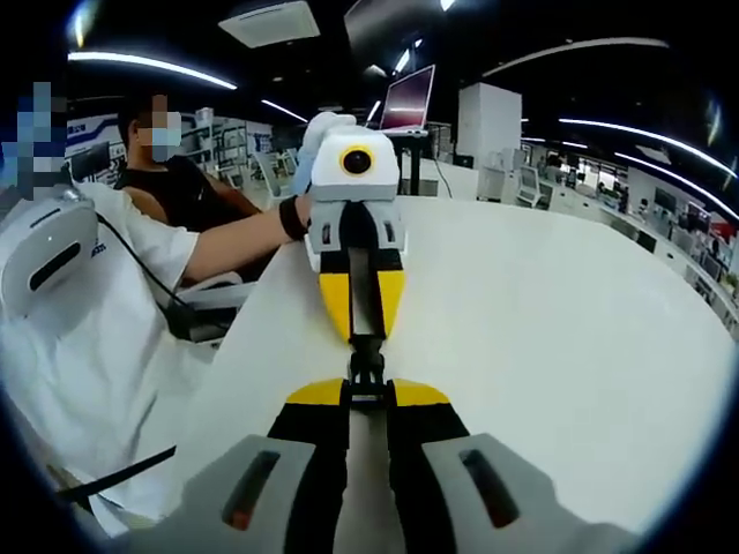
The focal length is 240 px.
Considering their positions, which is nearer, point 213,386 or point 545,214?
point 213,386

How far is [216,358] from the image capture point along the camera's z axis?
13.9cm

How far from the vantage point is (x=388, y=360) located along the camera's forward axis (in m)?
0.148

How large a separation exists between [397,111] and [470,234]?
2.114 feet

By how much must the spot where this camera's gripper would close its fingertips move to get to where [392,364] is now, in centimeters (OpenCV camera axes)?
(0.3, 0.0, 1.8)

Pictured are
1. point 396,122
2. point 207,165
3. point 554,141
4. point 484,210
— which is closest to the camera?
point 484,210

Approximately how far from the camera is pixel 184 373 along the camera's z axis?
0.226 m

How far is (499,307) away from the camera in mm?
194

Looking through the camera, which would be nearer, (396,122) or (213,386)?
(213,386)

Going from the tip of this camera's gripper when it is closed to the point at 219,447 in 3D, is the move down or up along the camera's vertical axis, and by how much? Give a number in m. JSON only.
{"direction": "down", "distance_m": 0.033}

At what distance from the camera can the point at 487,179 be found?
3.975 m

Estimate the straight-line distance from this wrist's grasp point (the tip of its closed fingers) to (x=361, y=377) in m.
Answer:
0.015

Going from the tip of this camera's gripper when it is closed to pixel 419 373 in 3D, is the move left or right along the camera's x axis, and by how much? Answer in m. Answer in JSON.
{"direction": "right", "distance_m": 0.020}

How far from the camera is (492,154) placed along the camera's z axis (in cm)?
369.6

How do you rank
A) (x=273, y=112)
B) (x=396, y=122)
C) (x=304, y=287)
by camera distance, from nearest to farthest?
(x=304, y=287) < (x=396, y=122) < (x=273, y=112)

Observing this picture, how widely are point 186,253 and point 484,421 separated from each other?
0.405m

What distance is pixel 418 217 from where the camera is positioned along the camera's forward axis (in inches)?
16.80

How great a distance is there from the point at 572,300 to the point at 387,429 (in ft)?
0.782

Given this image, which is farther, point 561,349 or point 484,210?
point 484,210

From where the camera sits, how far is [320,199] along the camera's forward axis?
189 mm

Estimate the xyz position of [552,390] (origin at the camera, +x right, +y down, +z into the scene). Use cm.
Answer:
(12.0, 7.5, 11.2)

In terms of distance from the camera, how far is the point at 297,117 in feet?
16.806

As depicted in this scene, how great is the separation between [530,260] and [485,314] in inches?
6.57

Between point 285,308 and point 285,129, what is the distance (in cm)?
675.0

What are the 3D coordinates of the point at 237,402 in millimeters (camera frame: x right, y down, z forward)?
(-76, 73, 112)

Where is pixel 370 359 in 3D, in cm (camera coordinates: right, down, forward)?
(0.1, 5.0, 14.0)

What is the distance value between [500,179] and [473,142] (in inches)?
35.20
